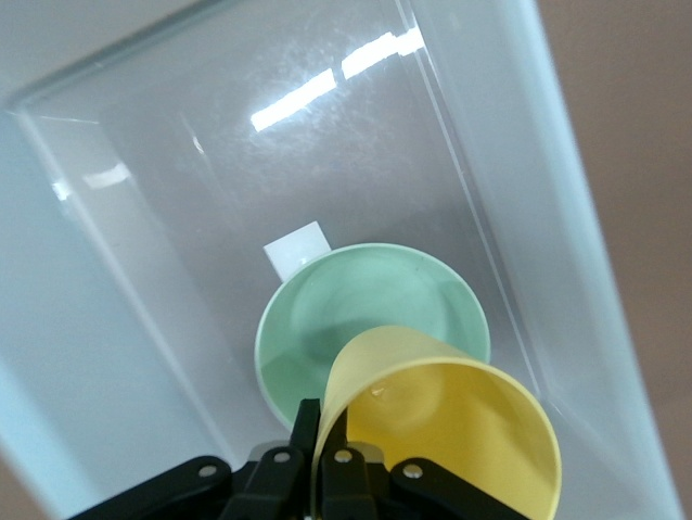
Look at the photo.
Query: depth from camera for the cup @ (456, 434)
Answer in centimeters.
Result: Roughly 18.1 cm from the viewpoint.
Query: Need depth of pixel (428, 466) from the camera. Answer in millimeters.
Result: Maybe 110 mm.
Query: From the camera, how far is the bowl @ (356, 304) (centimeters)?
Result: About 25.3 cm from the camera.
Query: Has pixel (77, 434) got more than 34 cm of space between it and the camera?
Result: No
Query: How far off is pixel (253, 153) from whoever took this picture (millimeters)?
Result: Looks like 235 mm.
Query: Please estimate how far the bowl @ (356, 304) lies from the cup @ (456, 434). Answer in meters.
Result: I'd say 0.096 m.
